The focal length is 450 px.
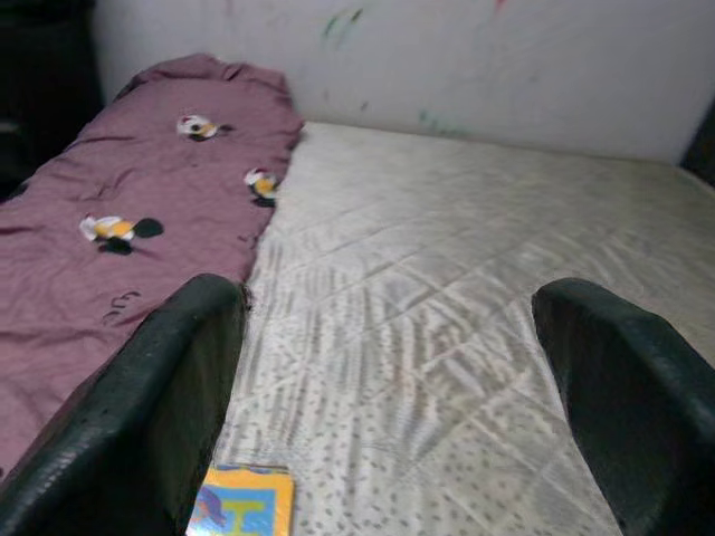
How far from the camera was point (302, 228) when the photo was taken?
0.888m

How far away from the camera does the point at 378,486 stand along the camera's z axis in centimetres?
48.4

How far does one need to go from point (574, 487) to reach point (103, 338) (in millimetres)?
584

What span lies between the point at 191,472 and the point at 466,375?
59.2 cm

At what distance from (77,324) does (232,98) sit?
0.821 meters

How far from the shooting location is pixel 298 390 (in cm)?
57.5

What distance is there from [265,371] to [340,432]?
12.9 cm

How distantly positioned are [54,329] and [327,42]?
1059 millimetres

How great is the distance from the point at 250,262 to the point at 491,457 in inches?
18.02

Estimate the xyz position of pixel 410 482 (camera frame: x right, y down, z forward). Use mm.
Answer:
(59, 234, 491)

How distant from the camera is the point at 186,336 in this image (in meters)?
0.070

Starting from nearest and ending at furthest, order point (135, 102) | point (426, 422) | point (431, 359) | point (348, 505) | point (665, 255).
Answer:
1. point (348, 505)
2. point (426, 422)
3. point (431, 359)
4. point (665, 255)
5. point (135, 102)

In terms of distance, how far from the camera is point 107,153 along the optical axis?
988mm

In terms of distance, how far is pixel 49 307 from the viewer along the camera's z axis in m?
0.613

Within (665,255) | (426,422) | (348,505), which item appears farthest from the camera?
(665,255)

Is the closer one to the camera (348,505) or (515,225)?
(348,505)

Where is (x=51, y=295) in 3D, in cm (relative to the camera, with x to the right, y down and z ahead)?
(-42.1, 4.2, 63.4)

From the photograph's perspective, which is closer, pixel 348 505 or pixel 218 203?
pixel 348 505

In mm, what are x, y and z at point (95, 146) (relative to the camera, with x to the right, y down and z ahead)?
(-574, -261, 1008)

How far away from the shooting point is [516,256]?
0.895 metres

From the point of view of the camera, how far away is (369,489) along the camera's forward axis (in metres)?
0.481

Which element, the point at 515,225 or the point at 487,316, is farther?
the point at 515,225

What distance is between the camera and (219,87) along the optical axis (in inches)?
49.00
